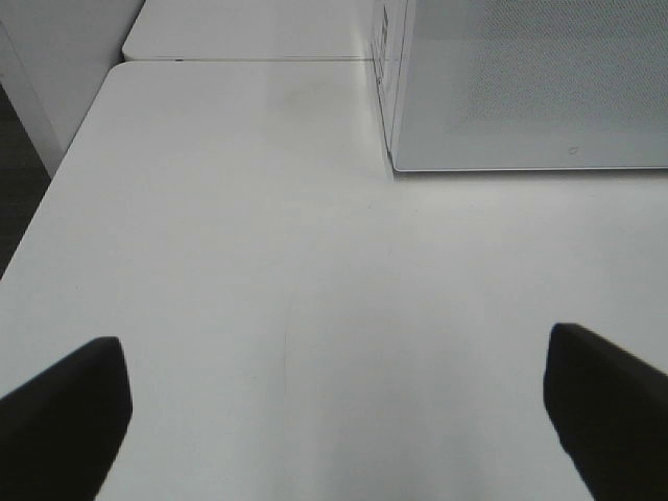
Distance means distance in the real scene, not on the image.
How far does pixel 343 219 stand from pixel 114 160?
0.865 ft

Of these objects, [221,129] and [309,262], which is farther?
[221,129]

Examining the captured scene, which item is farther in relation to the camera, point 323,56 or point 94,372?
point 323,56

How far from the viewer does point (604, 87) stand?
1.522 ft

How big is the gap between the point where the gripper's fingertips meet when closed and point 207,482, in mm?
269

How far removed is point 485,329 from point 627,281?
0.143 metres

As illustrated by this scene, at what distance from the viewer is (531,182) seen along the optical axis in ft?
1.780

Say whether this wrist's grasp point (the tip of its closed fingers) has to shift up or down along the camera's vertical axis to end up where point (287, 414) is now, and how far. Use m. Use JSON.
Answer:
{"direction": "down", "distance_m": 0.102}

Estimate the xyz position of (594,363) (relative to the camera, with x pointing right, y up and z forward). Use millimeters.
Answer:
(51, -26, 100)

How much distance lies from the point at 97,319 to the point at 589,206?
46.8 cm

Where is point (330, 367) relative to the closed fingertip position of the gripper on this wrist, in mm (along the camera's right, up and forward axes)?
(-1, -76, 275)

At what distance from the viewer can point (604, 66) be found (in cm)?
44.8

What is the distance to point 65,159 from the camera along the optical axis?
0.565 meters

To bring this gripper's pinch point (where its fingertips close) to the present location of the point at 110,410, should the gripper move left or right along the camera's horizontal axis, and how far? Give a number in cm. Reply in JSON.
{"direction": "left", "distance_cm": 4.7}

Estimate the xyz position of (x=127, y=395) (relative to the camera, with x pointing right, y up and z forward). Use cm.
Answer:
(-4.8, -3.9, 12.2)

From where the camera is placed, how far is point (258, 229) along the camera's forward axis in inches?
19.48

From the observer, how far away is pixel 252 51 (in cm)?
72.4

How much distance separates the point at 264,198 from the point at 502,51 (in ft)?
0.846

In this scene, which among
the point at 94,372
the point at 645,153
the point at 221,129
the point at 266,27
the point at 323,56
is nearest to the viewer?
the point at 94,372

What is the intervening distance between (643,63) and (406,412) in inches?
14.01

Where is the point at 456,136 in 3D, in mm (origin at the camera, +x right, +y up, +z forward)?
(121, 89, 502)

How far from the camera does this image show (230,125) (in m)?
0.607

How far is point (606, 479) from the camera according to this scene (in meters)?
0.099

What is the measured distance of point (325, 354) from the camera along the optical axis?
1.325ft

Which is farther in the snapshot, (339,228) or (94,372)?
(339,228)

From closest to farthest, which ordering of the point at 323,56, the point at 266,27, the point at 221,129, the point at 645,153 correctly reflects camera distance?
the point at 645,153, the point at 221,129, the point at 323,56, the point at 266,27

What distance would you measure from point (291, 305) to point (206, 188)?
0.175m
